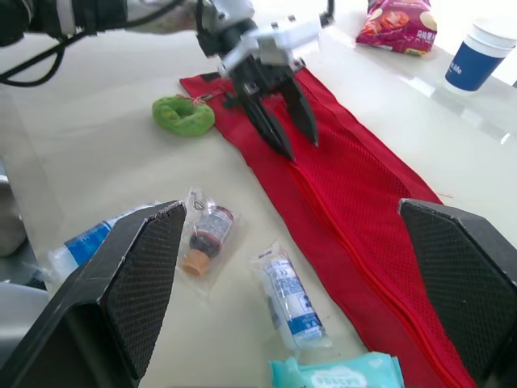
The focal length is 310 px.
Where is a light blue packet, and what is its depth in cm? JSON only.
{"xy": [376, 369], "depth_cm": 22.3}
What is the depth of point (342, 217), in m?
0.316
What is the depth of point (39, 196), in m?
0.305
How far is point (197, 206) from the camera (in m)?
0.313
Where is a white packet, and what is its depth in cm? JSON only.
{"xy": [299, 325], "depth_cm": 24.1}
